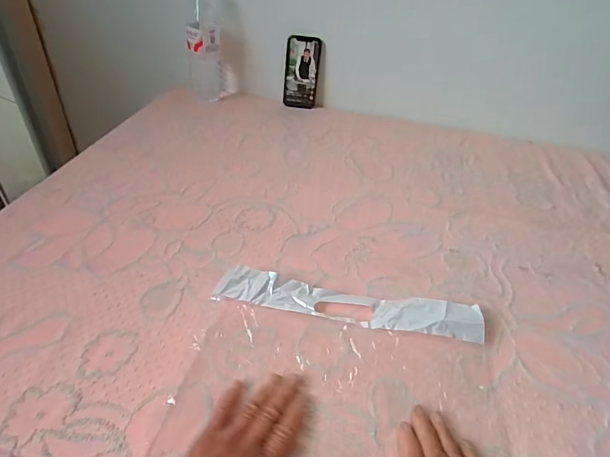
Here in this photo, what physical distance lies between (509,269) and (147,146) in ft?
2.04

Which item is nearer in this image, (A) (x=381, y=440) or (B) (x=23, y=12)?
(A) (x=381, y=440)

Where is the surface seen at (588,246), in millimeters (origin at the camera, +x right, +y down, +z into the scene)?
(415, 26, 589)

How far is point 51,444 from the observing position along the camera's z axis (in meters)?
0.32

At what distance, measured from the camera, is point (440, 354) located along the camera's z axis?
1.374 feet

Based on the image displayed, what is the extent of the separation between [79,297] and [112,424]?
16.2 centimetres

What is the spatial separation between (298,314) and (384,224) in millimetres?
223

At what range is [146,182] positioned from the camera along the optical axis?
616 mm

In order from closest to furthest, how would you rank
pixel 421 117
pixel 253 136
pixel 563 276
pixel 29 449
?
1. pixel 29 449
2. pixel 563 276
3. pixel 253 136
4. pixel 421 117

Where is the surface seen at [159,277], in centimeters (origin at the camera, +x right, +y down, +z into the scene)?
(-17.8, 5.9, 47.2)

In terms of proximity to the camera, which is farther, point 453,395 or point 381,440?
point 453,395

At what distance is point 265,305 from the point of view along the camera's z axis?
44.0 centimetres

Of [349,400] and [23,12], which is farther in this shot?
[23,12]

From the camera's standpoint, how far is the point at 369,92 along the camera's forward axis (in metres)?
1.04

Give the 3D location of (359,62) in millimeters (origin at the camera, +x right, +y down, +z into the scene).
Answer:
(141, -430, 1021)

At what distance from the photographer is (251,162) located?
692 millimetres

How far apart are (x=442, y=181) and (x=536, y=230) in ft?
0.55

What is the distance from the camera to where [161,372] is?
0.38 metres

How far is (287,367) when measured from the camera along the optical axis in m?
0.39

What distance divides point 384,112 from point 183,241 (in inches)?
29.18

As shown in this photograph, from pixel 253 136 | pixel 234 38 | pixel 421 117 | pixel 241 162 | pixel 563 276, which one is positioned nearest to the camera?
pixel 563 276

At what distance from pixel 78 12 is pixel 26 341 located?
2.914 feet

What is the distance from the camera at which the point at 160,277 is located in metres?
0.47
